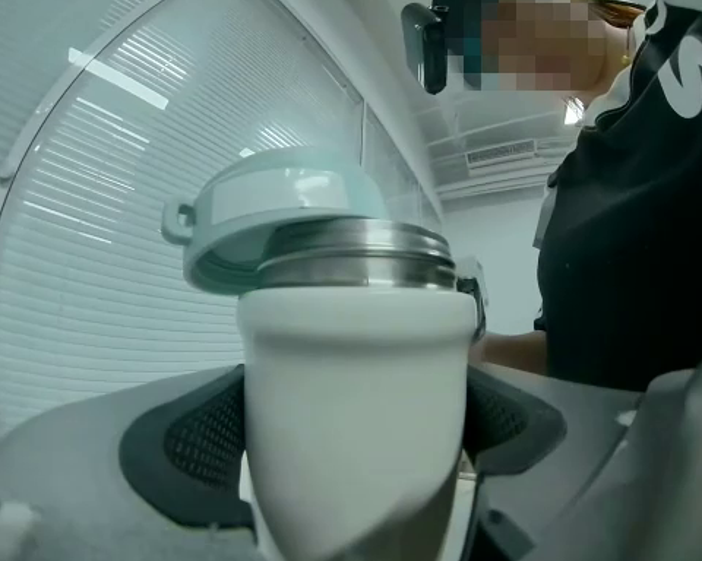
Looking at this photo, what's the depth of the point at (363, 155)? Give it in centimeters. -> 111.4
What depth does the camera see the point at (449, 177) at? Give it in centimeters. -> 284.2
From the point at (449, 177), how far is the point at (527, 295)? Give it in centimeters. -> 191.6
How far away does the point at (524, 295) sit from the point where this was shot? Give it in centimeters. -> 229.6
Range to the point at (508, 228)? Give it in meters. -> 2.559
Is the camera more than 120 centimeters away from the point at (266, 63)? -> no
